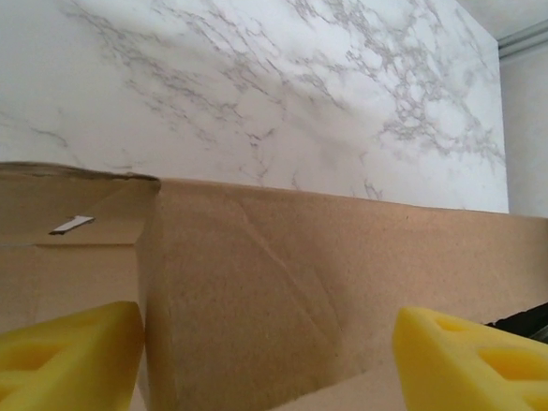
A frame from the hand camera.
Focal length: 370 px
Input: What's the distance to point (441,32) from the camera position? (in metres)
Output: Roughly 0.538 m.
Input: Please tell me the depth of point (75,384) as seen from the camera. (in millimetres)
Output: 63 mm or so.
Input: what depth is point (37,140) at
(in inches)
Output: About 7.7 in from the camera.
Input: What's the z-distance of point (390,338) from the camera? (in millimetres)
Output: Estimated at 113 mm.
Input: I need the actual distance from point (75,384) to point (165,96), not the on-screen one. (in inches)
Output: Straight line: 8.5 in.
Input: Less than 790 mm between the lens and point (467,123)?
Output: Yes
